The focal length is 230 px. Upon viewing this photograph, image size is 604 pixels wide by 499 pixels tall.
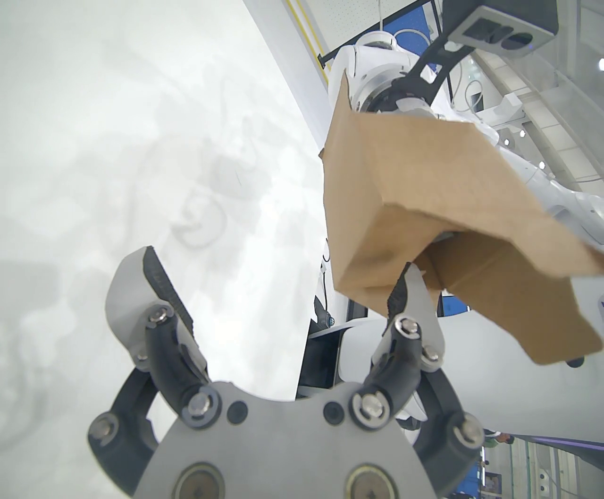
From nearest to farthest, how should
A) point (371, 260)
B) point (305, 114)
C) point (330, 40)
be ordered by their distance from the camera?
point (371, 260) < point (305, 114) < point (330, 40)

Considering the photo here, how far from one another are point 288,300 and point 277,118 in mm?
381

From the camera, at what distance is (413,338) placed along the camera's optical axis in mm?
79

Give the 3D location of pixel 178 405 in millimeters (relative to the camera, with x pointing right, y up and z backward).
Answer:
(-31, -42, -61)

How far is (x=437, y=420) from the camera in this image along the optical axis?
0.221 feet

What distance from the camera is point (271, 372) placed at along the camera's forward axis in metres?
0.359

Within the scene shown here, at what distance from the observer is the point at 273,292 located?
39.4 cm

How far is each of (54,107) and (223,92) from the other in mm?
241

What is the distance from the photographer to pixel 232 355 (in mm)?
300

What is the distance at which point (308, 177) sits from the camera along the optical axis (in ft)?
1.871

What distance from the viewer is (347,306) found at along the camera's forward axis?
2.111 meters

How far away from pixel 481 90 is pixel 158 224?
635.5 centimetres

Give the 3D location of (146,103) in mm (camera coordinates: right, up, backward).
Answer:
(-161, 169, -244)

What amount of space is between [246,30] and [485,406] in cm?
80.7

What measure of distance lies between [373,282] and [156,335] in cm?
11.9

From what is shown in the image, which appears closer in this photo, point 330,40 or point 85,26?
point 85,26

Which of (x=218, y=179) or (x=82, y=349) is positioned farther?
(x=218, y=179)

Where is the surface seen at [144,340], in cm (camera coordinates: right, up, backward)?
(-5.2, -3.1, -7.8)

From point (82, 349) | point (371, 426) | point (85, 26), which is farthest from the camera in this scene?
point (85, 26)

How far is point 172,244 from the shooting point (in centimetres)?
25.2

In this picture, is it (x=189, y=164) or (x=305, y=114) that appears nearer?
(x=189, y=164)

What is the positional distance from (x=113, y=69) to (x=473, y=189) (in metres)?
0.334

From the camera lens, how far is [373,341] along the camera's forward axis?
544 millimetres
